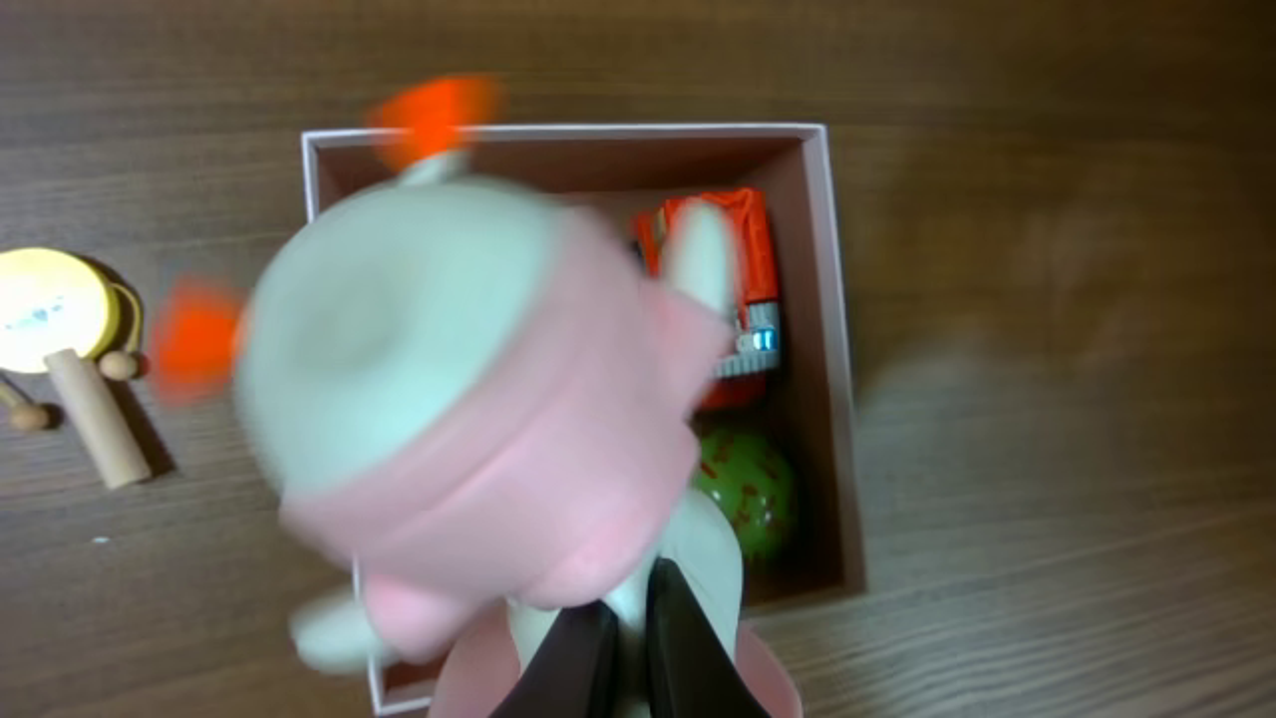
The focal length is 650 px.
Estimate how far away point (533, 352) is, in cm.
7.8
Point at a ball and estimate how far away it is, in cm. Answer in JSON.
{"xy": [746, 481], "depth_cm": 28.2}
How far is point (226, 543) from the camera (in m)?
0.280
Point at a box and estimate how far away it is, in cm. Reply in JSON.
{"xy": [613, 166], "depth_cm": 28.3}
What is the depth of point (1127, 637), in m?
0.421
